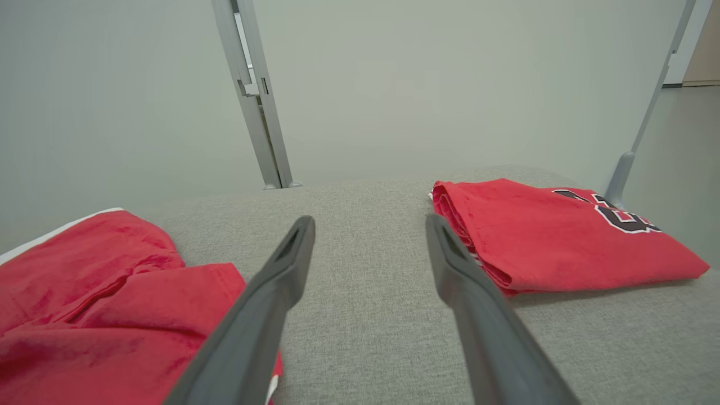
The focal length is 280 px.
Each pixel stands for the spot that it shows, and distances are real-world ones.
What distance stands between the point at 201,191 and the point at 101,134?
10.23 inches

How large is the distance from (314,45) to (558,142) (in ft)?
2.208

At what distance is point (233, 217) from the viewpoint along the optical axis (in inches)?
14.10

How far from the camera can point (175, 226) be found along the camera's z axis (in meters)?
0.349

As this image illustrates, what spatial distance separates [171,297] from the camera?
0.196 meters

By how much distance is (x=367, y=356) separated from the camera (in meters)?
0.191

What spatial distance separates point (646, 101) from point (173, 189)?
1269mm

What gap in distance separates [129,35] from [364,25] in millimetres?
492

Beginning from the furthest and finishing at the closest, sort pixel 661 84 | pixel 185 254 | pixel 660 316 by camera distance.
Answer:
pixel 661 84, pixel 185 254, pixel 660 316

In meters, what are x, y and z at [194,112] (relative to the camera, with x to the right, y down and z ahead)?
(-0.388, -0.208, 0.641)

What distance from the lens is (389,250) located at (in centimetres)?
27.8

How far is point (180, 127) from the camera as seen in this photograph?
0.657 m

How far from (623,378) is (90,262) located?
1.451 ft

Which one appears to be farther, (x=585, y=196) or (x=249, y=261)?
(x=585, y=196)

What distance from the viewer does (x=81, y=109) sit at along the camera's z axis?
2.027 feet

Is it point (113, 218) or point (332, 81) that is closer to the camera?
point (113, 218)

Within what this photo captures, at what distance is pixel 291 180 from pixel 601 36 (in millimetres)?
818

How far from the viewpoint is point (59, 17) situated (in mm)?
524

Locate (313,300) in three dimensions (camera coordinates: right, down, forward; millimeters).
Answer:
(-39, 83, 232)

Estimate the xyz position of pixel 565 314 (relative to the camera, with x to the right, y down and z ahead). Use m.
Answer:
(0.155, 0.086, 0.206)

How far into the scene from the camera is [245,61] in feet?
1.975

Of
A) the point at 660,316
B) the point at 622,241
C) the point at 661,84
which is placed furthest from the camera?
the point at 661,84

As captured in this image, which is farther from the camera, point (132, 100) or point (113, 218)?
point (132, 100)
